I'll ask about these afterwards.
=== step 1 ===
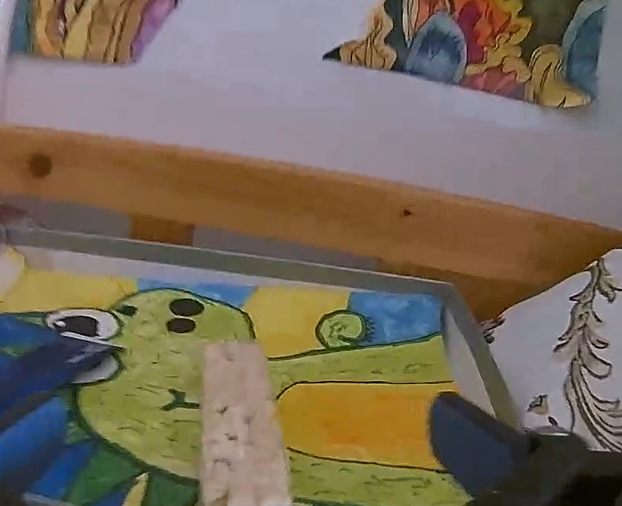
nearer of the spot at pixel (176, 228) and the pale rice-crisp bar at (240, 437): The pale rice-crisp bar at (240, 437).
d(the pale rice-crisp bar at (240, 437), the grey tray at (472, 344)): 17.2cm.
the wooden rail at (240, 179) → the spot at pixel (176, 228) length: 6.2cm.
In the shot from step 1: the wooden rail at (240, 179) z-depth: 42.2cm.
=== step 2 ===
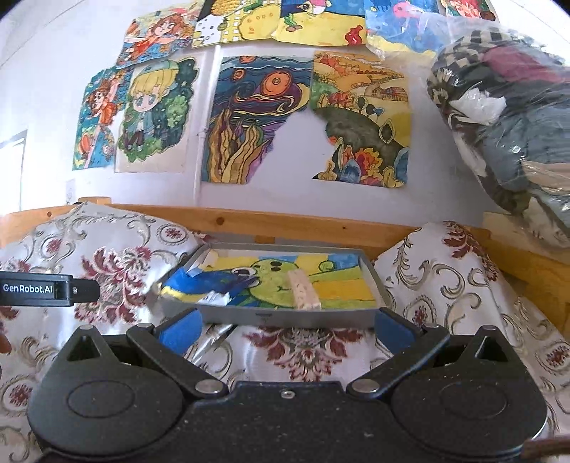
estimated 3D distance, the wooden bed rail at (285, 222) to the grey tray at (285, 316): 28.2cm.
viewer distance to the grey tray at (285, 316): 35.9cm.
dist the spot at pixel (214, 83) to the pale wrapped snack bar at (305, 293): 60.7cm.
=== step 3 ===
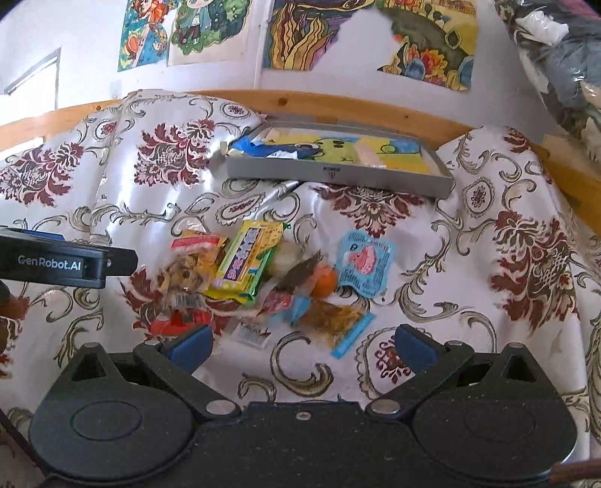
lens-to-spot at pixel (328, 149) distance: 53.3cm.
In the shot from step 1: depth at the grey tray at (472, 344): 35.2cm.
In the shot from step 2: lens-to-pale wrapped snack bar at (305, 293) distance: 40.7cm.
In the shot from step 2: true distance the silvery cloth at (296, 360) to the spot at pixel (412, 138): 59.6cm.
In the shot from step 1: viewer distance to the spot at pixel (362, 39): 46.3cm.
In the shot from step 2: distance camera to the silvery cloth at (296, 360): 31.9cm.
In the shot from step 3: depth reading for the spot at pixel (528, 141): 37.0cm.
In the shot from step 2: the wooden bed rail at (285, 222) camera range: 59.9cm.
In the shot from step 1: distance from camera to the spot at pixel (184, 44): 47.0cm.
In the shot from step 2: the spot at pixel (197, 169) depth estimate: 66.2cm.
